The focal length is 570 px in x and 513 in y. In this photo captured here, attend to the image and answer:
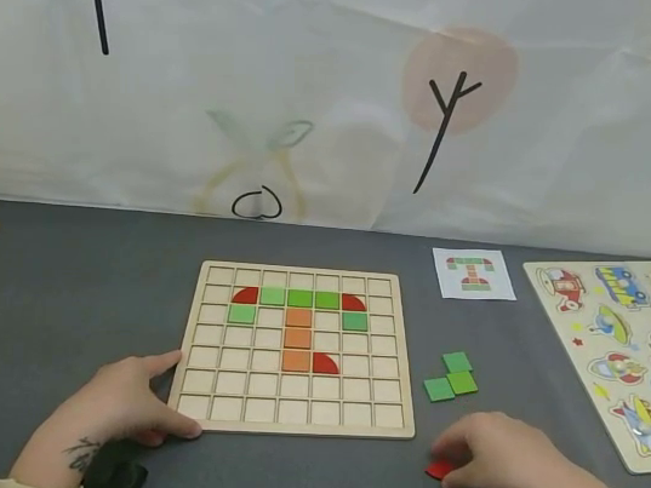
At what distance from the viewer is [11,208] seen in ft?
2.303

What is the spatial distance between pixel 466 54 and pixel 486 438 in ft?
1.238

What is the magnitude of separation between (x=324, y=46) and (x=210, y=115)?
14.4 centimetres

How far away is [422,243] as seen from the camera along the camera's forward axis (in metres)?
0.715

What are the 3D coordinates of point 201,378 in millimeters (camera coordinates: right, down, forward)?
(-116, 140, 532)

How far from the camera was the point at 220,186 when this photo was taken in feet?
2.247

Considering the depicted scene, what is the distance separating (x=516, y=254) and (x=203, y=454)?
45.7 cm

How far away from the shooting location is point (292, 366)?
55.1cm

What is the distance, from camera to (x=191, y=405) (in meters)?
0.506

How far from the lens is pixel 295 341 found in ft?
1.882

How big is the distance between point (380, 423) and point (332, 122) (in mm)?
348

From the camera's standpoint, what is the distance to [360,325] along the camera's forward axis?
1.964 feet

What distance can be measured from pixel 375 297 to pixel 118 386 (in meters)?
0.293

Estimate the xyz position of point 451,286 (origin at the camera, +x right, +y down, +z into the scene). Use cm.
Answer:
(14.9, 5.5, 65.8)

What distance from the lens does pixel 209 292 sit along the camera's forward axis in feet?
2.011

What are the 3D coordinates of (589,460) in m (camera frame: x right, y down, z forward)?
(0.242, 0.221, 0.497)

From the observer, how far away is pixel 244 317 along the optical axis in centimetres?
59.3

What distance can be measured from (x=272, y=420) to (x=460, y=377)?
19.2 centimetres
